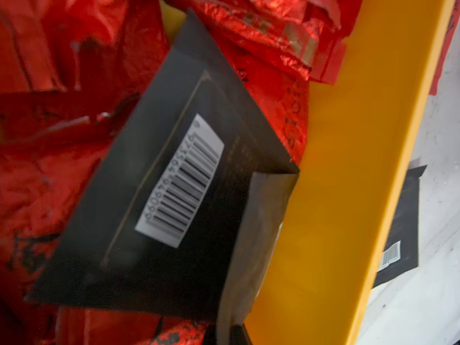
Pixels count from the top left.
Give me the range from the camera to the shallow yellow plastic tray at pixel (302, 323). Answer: Approximately 11.9 cm.
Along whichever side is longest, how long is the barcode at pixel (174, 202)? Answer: Approximately 3.5 cm.
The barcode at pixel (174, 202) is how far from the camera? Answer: Approximately 7.5 cm.
